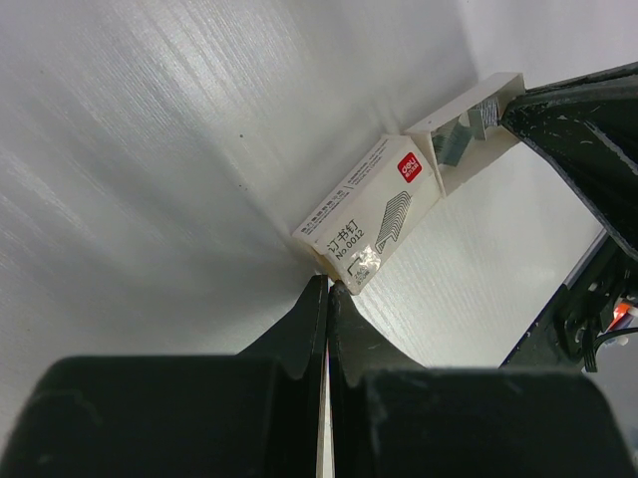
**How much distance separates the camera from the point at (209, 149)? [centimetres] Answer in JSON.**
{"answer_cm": 11.3}

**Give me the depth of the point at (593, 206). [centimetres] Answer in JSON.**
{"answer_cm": 14.6}

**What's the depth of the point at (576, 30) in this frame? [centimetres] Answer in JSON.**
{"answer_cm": 20.4}

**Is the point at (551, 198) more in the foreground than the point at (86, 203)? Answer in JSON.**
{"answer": false}

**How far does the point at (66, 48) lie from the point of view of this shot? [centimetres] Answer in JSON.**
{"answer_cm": 8.8}

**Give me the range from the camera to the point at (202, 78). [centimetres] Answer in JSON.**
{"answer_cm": 10.7}

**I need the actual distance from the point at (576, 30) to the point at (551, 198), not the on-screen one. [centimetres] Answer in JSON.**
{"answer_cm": 9.3}

